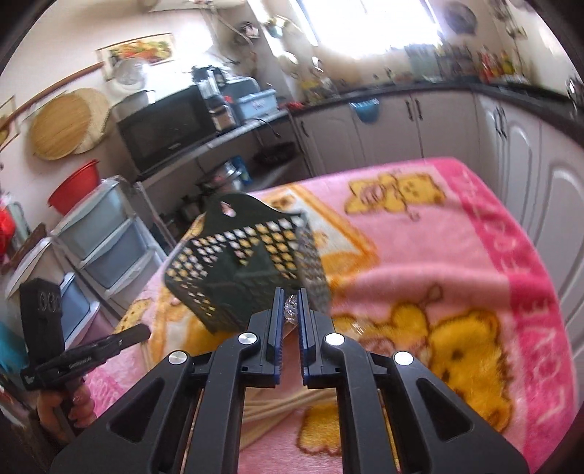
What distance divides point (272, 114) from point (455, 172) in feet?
4.071

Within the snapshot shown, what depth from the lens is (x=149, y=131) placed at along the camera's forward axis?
69.0 cm

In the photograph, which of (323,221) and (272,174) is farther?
(272,174)

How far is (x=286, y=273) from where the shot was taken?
0.605ft

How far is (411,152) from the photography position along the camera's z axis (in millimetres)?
1211

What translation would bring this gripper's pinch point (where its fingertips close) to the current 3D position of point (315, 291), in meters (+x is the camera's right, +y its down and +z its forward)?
(0.024, 0.013, 0.083)

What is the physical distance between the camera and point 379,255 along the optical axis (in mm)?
302

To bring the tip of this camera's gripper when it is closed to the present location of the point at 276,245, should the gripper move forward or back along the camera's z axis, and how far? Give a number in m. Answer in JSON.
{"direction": "forward", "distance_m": 0.130}

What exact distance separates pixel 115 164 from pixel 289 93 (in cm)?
142.2

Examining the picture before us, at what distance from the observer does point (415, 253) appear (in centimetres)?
27.6

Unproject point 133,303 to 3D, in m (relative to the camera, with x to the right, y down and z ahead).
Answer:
(-0.392, 0.160, 0.446)

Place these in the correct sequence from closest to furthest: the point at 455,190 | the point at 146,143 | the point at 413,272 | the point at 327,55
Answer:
the point at 413,272, the point at 455,190, the point at 146,143, the point at 327,55

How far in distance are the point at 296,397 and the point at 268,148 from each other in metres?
1.687

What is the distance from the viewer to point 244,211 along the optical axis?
24.3 centimetres

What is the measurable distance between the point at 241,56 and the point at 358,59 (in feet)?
3.240

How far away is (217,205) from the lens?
246 millimetres

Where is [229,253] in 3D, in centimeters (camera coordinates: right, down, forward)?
(-7.5, 1.7, 26.9)

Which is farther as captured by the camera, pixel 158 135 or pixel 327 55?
pixel 327 55

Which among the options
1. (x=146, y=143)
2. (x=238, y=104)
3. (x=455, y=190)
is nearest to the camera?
(x=455, y=190)

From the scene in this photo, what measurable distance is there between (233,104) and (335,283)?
1.238m

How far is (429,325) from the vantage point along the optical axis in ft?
0.627

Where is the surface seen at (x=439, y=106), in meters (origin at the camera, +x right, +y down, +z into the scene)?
(0.870, -0.778, 0.912)

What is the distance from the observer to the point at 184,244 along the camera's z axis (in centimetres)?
27.9

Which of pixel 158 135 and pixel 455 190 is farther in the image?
pixel 158 135

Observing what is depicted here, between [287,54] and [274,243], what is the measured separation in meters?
1.941

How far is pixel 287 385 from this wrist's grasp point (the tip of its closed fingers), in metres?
0.135

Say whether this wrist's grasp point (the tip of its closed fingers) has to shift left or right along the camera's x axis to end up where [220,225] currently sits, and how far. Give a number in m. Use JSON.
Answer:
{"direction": "left", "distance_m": 0.084}
